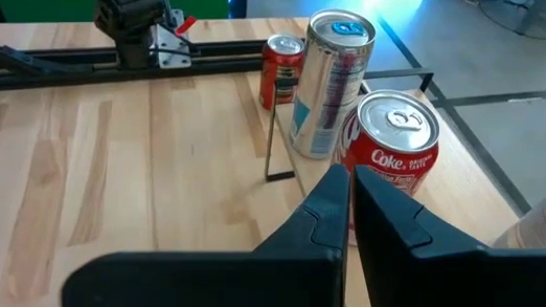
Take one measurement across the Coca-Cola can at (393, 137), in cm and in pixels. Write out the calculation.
Physical span ~ 5.5 cm
Endpoints: (358, 121), (437, 157)
Span in the image = sqrt((437 - 358)**2 + (157 - 121)**2) = 87 px
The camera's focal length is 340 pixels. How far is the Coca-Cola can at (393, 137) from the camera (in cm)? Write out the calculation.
Distance from the camera = focal length * physical span / span in the image = 340 * 5.5 / 87 = 21.5 cm
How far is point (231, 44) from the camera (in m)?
0.66
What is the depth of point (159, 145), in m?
0.50
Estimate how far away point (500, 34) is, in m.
2.87
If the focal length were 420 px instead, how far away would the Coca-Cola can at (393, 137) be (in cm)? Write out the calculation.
Distance from the camera = focal length * physical span / span in the image = 420 * 5.5 / 87 = 26.6 cm
